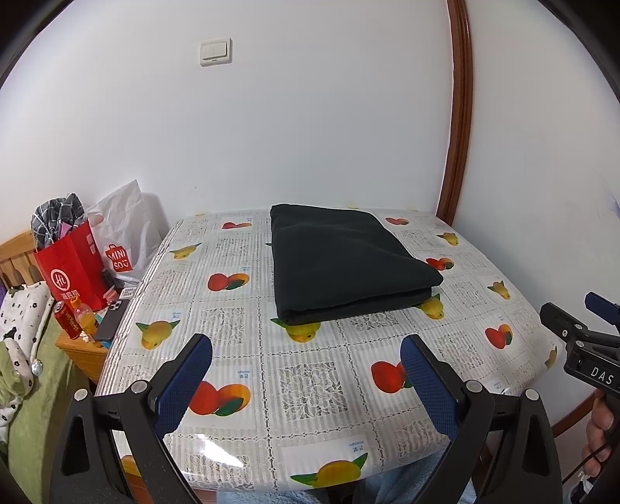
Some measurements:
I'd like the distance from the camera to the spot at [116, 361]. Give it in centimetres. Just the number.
26.0

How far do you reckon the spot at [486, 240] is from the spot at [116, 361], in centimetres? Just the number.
98.9

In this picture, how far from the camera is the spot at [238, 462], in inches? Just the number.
7.3

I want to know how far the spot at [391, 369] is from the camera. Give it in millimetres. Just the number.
294

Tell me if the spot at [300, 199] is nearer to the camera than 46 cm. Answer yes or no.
no

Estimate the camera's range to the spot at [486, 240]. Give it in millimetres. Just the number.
626

